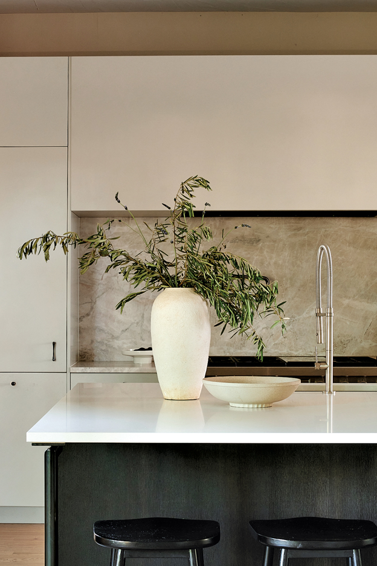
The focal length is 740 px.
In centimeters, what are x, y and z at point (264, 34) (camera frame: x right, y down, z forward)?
(46, -151, 453)

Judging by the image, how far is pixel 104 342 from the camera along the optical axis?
457 centimetres

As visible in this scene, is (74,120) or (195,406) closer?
(195,406)

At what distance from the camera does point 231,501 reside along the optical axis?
2358 mm

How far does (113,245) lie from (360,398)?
2.45 meters

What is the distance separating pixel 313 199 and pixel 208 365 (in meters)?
1.09

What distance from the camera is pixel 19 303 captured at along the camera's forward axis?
4.13m

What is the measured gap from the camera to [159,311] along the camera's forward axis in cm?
244

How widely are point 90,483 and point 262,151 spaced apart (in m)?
2.34

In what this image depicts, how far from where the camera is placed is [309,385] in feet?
12.2

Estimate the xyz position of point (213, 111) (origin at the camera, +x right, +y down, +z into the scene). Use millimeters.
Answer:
(140, -954, 4144)

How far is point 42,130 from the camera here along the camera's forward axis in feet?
13.6

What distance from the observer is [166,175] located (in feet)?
13.6

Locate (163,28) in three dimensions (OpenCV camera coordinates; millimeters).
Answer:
(-152, -1547, 4542)

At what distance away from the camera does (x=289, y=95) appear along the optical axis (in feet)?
13.5

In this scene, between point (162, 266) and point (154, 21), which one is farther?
point (154, 21)

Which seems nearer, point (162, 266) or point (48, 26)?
point (162, 266)

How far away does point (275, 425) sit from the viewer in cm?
199

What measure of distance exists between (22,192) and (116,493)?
7.40 feet

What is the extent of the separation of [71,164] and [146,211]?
49 cm

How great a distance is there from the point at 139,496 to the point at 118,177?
220 cm
